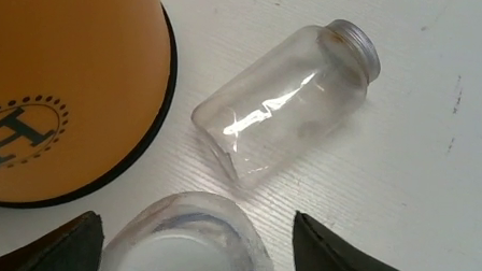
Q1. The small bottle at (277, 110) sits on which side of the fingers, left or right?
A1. Right.

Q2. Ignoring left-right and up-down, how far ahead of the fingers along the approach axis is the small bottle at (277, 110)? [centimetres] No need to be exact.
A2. 14 centimeters.

